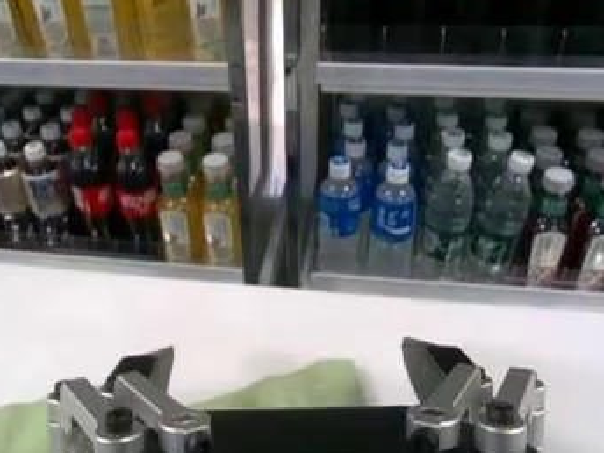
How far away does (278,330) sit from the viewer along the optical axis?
0.263m

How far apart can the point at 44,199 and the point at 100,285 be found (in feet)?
2.239

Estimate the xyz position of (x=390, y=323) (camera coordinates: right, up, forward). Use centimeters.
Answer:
(4.0, -4.4, 26.7)

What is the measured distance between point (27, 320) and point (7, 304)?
0.018m

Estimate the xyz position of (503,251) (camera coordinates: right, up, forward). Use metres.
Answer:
(0.294, -0.038, 0.866)

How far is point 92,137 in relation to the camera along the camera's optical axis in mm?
870

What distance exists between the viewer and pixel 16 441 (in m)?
0.215

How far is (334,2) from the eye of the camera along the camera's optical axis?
722 millimetres

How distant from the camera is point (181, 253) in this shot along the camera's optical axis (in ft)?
3.072

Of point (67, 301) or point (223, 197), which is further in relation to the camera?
point (223, 197)

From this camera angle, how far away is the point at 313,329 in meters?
0.265

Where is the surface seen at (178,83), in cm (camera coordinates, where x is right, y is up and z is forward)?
(-16.6, 19.1, 77.2)

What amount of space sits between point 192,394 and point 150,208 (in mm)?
696

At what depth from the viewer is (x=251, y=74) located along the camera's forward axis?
0.650 m

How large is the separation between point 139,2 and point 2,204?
1.311 feet

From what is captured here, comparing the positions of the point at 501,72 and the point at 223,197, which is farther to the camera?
the point at 223,197

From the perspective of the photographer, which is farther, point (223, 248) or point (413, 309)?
point (223, 248)

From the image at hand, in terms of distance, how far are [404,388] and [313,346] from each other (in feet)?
0.141

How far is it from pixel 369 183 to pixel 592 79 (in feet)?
1.034

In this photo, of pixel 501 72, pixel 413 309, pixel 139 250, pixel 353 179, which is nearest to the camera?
pixel 413 309

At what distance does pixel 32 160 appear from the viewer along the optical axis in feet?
2.865

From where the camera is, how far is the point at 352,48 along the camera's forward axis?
75.3 centimetres

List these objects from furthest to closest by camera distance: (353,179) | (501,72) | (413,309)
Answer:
(353,179)
(501,72)
(413,309)
